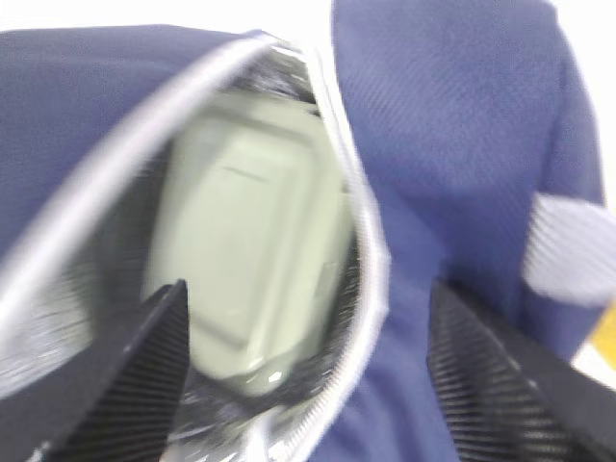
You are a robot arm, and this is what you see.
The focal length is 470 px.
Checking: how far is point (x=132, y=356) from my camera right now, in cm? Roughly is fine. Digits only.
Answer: 9
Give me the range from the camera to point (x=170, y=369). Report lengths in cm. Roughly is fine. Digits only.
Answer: 11
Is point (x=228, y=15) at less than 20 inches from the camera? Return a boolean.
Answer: True
